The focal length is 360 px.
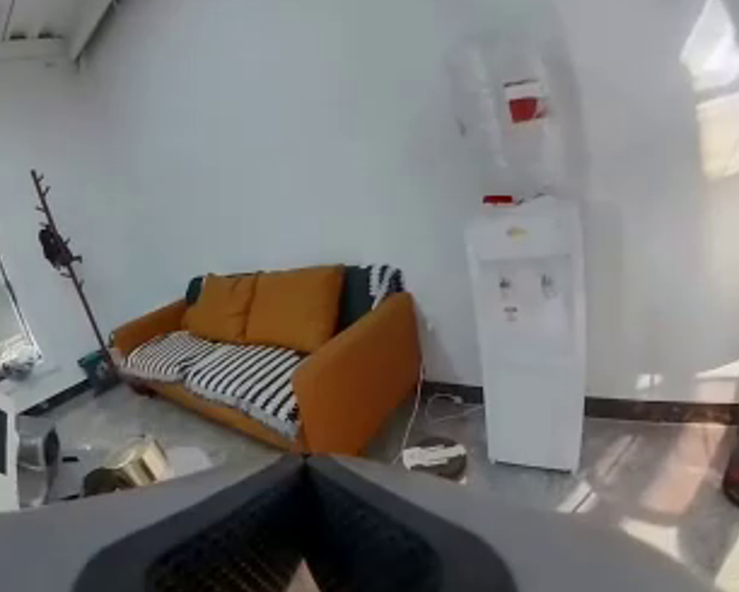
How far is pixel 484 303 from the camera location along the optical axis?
41.49 inches

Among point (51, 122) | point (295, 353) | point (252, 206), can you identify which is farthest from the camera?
point (51, 122)

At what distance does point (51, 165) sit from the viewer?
2.107 m

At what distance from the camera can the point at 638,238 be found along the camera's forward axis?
3.396 feet

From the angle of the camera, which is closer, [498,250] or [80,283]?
[498,250]

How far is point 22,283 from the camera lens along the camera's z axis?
6.604 ft

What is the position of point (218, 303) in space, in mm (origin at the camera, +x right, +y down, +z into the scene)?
(-816, 43, 1862)

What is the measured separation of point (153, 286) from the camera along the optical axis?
2.598m

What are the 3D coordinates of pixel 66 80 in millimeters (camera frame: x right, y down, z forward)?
(-2435, -1787, 2094)

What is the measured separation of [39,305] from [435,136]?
9.655ft

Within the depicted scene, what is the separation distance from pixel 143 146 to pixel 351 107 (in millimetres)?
1664

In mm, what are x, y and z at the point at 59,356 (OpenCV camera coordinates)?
(-2385, 496, 2211)

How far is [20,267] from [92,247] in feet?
1.948

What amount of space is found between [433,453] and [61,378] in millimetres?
2969

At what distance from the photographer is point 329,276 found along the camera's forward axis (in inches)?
61.28

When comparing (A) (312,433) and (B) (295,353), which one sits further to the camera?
(B) (295,353)

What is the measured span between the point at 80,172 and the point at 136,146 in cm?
69.3

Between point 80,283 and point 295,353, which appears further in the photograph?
point 80,283

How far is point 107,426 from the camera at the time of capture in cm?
185.9

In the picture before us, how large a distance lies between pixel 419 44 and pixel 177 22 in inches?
58.16

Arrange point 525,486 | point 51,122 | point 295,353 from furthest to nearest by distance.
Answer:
point 51,122, point 295,353, point 525,486

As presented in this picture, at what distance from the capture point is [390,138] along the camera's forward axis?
1.320 m

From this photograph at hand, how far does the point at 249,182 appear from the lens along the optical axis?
1.732 m
